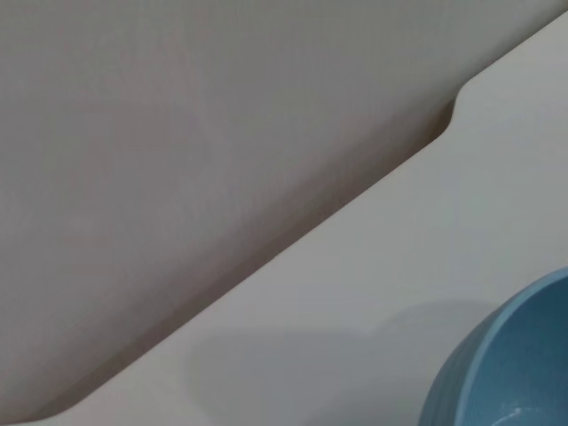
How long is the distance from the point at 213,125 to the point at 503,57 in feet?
0.913

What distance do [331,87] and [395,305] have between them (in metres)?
0.138

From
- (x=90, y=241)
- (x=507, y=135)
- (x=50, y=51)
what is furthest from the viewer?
(x=507, y=135)

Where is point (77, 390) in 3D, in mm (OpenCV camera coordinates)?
(-126, 111, 345)

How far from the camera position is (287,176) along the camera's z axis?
0.356 metres

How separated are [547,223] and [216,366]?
0.225m

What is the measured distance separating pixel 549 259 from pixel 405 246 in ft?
0.279

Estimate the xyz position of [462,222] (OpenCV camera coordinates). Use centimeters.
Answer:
(12.0, 0.5, 35.3)

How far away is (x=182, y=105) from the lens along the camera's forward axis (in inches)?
10.29

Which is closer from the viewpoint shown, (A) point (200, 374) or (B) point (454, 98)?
(A) point (200, 374)

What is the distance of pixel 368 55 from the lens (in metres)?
0.337

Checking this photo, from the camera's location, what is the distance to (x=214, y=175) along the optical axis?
0.308 m

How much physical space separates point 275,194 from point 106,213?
12.2 centimetres

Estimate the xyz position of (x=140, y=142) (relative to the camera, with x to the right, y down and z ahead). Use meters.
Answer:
(-0.065, -0.035, 0.259)

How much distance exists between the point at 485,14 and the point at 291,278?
24.3cm

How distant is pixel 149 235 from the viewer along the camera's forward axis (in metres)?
0.302

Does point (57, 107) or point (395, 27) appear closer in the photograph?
point (57, 107)

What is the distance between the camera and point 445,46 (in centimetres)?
39.0

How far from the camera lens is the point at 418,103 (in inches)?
16.21

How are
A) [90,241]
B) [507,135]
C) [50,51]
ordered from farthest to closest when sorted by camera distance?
[507,135] → [90,241] → [50,51]

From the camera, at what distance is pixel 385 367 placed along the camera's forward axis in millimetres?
302

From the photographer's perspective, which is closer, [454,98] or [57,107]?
[57,107]

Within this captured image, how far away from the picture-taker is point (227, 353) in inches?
12.44
